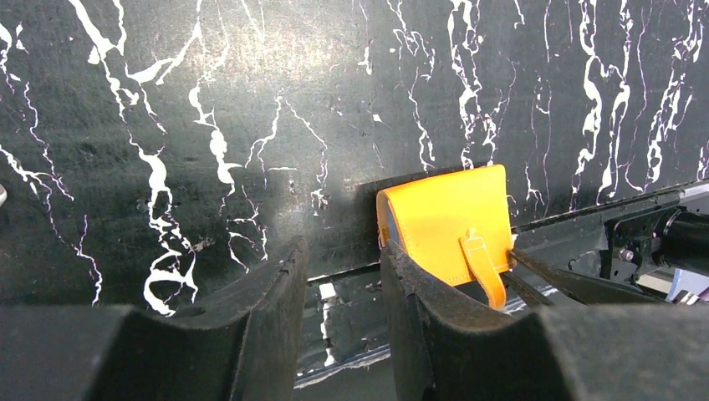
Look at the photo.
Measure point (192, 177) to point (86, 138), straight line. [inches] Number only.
2
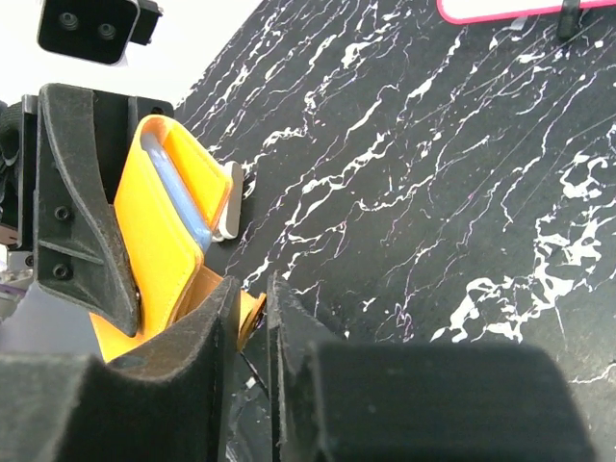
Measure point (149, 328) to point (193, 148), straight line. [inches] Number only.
3
